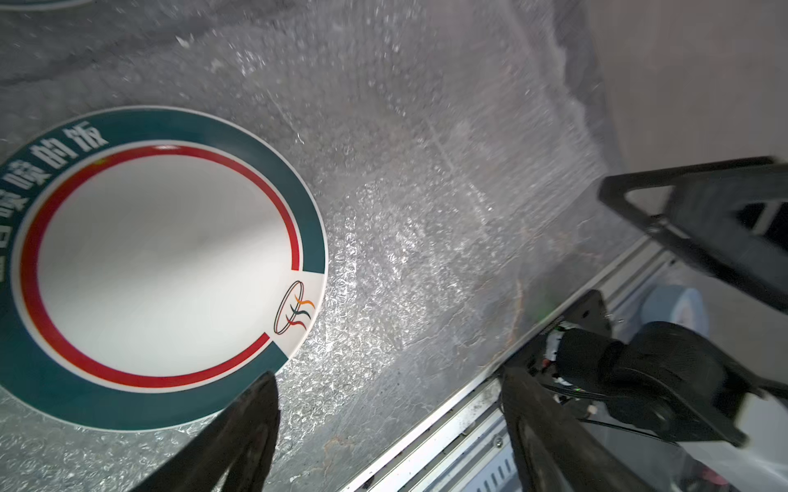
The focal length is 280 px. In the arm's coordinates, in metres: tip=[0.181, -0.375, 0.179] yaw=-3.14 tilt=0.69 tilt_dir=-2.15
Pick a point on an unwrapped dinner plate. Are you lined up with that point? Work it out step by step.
Unwrapped dinner plate: pixel (166, 263)
Where the gripper would land, going straight down: (317, 318)
Offset right in the image ≈ -0.108 m
Offset up in the image ≈ 0.044 m
Image right, in the arm's axes = (cos(yaw), sin(yaw)) = (cos(-3.14), sin(-3.14)) = (-1.000, -0.002)
Image up, in the arm's axes = (-sin(yaw), cos(yaw)) = (0.002, -1.000)
Move = offset right × image right + offset up × image up = -0.108 × (-1.000, -0.002) + 0.044 × (0.002, -1.000) = (0.108, -0.044) m
New position = tip + move = (0.181, -0.375) + (0.108, -0.044) = (0.289, -0.419) m
Length of the move = √(0.108² + (-0.044)²) = 0.117 m
Lined up (within 0.02 m)? 0.117 ≥ 0.02, so no
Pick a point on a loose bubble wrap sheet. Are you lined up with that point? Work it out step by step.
Loose bubble wrap sheet: pixel (426, 212)
Where the gripper would land, going straight down: (317, 318)
Offset right in the image ≈ 0.107 m
Offset up in the image ≈ 0.094 m
Image right, in the arm's axes = (cos(yaw), sin(yaw)) = (cos(-3.14), sin(-3.14)) = (-1.000, -0.002)
Image up, in the arm's axes = (-sin(yaw), cos(yaw)) = (0.002, -1.000)
Move = offset right × image right + offset up × image up = 0.107 × (-1.000, -0.002) + 0.094 × (0.002, -1.000) = (-0.107, -0.094) m
New position = tip + move = (0.181, -0.375) + (-0.107, -0.094) = (0.074, -0.469) m
Length of the move = √((-0.107)² + (-0.094)²) = 0.142 m
Lined up (within 0.02 m)? 0.142 ≥ 0.02, so no
